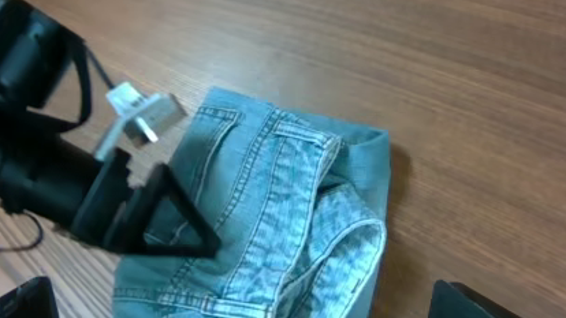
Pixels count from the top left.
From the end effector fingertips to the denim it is 21.0 cm.
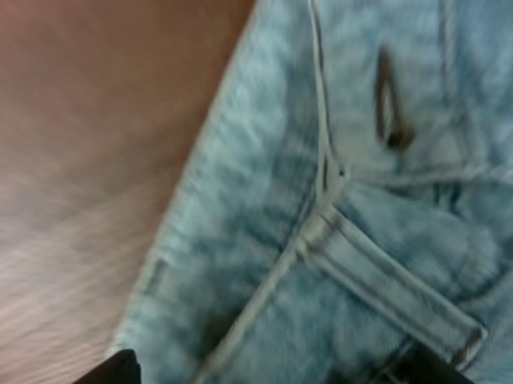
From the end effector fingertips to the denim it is 9.6 cm.
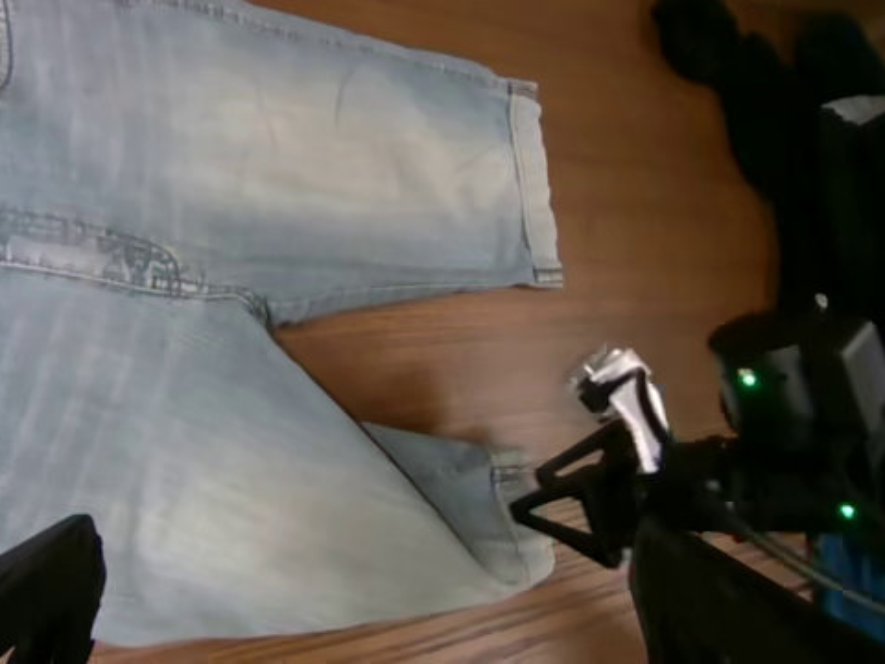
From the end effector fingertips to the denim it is 38.5 cm.
